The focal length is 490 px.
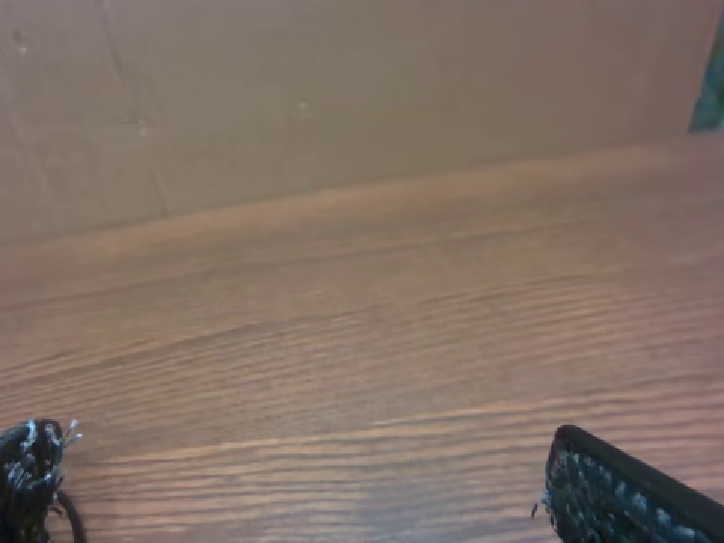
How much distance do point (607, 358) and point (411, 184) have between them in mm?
336

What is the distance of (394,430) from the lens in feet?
1.000

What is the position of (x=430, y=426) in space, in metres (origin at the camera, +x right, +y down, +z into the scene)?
(0.041, 0.095, 0.306)

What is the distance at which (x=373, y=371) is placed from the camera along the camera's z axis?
0.349 meters

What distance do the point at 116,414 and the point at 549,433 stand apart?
0.286m

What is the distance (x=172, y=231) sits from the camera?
57.5 centimetres

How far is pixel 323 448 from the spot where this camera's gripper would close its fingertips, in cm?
21.6

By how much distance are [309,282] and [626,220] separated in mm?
306

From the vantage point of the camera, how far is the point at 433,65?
573 mm

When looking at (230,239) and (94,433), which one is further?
(230,239)

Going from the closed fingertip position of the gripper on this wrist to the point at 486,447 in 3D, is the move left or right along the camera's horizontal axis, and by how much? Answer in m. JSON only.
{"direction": "right", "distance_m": 0.081}

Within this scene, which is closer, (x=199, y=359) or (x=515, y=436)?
(x=515, y=436)

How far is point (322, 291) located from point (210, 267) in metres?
0.133

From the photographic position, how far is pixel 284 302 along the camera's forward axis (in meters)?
0.431

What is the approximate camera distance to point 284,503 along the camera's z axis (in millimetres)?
269

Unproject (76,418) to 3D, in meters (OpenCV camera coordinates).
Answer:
(-0.206, 0.106, 0.332)

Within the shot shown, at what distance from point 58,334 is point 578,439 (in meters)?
0.456

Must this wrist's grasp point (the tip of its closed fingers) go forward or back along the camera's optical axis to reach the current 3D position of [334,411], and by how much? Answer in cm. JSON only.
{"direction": "forward", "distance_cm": 22.8}

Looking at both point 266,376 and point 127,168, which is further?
point 127,168

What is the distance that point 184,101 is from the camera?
0.551m

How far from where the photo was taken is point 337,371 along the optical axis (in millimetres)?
352

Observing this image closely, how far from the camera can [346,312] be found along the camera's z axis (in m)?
0.410

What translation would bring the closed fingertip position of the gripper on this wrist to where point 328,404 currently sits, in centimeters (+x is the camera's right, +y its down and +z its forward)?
(-1.3, 5.5, 23.2)

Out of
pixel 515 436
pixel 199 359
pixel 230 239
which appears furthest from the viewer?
pixel 230 239

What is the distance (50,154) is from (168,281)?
250 millimetres

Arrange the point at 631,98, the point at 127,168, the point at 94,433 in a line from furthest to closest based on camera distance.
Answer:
1. the point at 631,98
2. the point at 127,168
3. the point at 94,433

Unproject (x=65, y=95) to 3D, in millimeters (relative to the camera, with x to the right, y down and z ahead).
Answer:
(-341, -203, 527)
